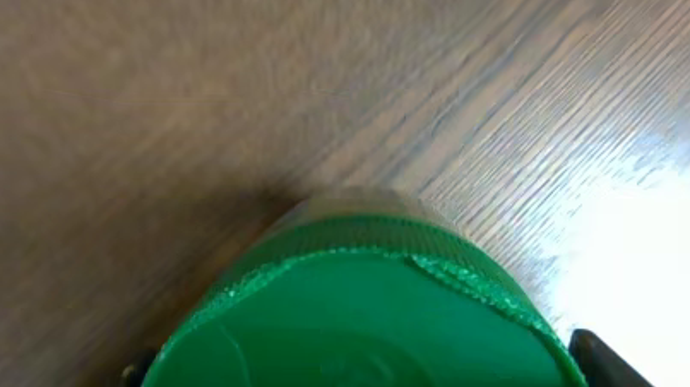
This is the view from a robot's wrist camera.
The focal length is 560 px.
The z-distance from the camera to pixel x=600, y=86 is 19.8 cm.
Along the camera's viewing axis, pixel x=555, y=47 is 19.6 cm out.
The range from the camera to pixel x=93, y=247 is 16.9 cm.
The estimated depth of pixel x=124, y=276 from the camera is 17.0 cm.
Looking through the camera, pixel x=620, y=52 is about 20.0 cm away.
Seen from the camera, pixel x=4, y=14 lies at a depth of 16.6 cm.
